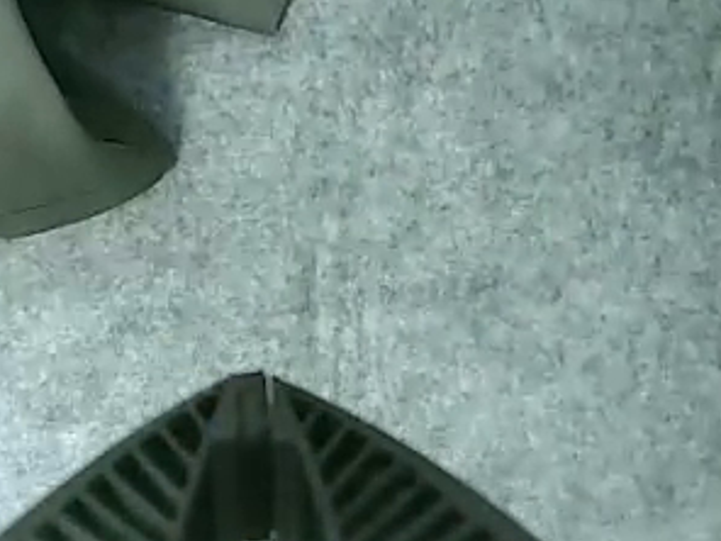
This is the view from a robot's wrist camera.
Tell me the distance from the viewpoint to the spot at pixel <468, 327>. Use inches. approx. 10.5 inches
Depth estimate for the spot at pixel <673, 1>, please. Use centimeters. approx. 25.5 centimeters
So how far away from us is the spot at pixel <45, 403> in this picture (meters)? approx. 0.279 meters
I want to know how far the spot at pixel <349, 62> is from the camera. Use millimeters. approx. 264 millimeters
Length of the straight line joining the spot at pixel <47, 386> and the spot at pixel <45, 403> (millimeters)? approx. 4 millimeters
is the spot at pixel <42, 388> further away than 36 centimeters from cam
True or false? false
